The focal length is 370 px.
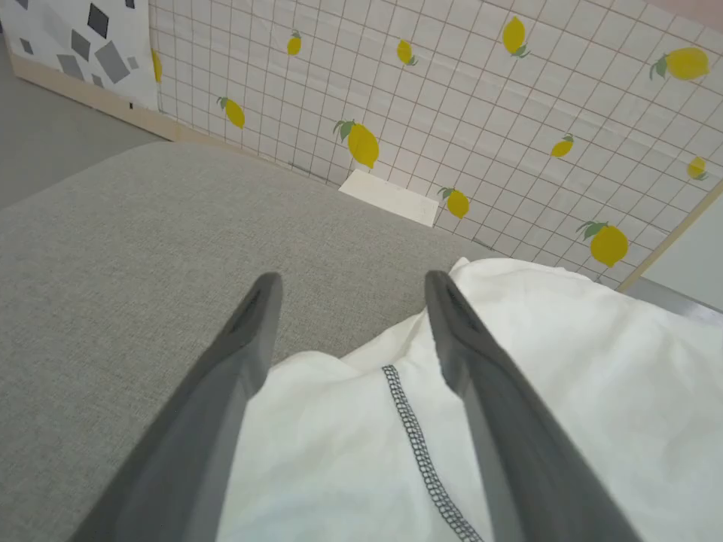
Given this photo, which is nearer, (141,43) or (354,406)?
(354,406)

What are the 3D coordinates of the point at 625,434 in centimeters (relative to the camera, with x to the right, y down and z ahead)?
(16.3, 10.1, 23.6)

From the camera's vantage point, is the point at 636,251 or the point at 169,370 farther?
the point at 636,251

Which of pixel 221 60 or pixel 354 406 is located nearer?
pixel 354 406

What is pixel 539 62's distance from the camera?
67.2cm

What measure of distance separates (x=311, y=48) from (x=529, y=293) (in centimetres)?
71.3

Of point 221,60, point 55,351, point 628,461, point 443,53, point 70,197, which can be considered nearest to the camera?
point 55,351

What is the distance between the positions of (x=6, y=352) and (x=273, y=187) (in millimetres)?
250

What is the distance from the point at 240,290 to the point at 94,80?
1.091 meters

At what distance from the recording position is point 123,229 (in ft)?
0.901

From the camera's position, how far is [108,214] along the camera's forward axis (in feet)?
0.931

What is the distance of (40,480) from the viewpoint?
5.91 inches

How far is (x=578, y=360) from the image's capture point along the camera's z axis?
270mm

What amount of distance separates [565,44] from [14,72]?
1.474m

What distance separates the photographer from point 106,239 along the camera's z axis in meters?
0.264

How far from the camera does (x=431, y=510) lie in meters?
0.177

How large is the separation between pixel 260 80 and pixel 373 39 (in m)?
0.282

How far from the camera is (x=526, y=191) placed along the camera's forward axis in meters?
0.820

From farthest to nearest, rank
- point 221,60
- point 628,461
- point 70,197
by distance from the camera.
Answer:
point 221,60 → point 70,197 → point 628,461

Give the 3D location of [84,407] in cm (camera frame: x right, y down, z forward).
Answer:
(-13.9, 6.9, 17.7)

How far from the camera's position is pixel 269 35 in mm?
765

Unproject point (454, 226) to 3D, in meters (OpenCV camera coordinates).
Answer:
(0.224, -0.109, 0.911)

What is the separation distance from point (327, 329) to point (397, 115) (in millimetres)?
673
